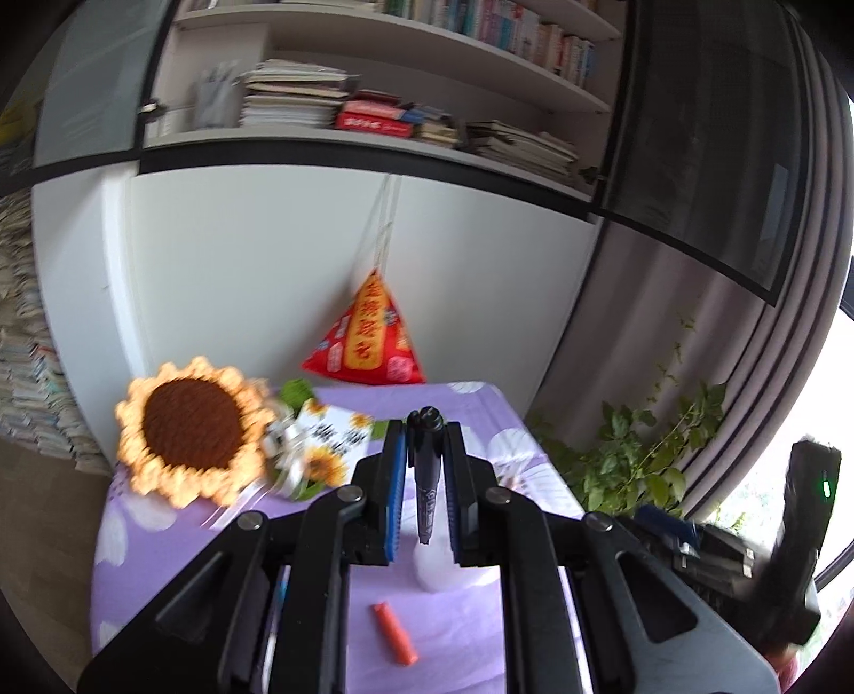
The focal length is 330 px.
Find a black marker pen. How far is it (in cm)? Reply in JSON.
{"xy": [427, 481], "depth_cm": 12.2}
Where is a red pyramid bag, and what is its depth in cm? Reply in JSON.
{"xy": [368, 336], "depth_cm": 53.7}
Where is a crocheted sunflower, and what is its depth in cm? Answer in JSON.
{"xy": [192, 427], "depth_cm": 26.2}
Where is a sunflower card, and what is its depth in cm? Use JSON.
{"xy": [325, 443], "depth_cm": 35.1}
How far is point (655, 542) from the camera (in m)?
0.128
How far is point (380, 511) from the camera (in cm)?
7.4
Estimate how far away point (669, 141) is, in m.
0.487
